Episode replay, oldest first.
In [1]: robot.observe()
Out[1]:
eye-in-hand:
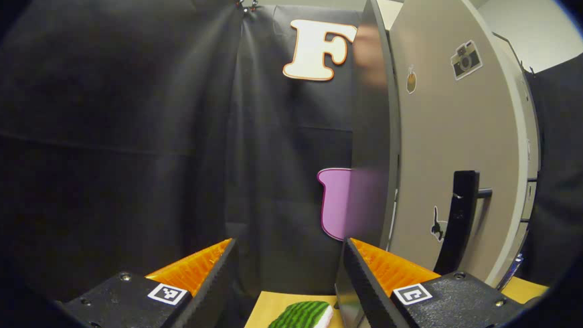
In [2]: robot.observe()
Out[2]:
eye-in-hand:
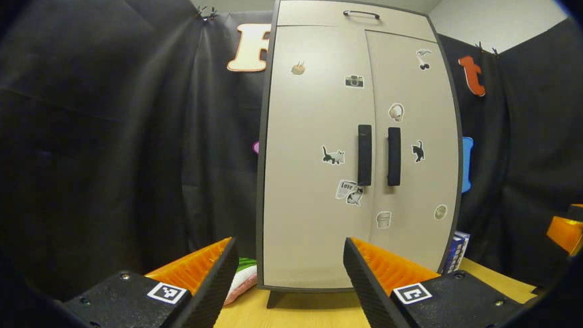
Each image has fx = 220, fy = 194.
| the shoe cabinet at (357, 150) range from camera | 0.452 metres |
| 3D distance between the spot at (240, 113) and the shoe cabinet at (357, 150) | 0.558 metres |
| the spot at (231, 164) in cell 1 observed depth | 0.640 metres |
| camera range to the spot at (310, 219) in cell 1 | 0.704 metres |
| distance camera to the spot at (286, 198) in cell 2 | 0.462 metres |
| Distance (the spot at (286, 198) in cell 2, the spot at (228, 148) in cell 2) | 0.484 metres |
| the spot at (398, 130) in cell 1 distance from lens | 0.329 metres |
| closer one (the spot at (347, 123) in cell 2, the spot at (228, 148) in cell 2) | the spot at (347, 123) in cell 2 |
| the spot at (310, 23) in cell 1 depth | 0.659 metres |
